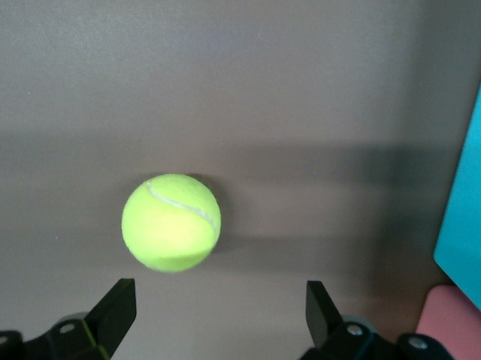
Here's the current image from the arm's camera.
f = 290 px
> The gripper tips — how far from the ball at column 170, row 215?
Around 5 cm.
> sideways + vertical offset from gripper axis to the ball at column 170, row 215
Left by 3 cm and up by 4 cm.
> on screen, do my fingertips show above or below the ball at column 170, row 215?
Below.
